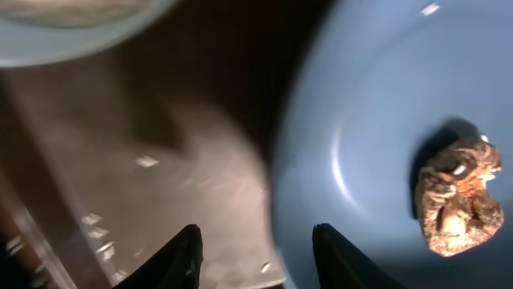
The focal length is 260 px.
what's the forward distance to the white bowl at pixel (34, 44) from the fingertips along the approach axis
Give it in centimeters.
around 3.5 centimeters
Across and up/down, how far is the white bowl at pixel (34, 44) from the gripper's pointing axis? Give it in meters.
left: 0.085 meters; up: 0.063 meters
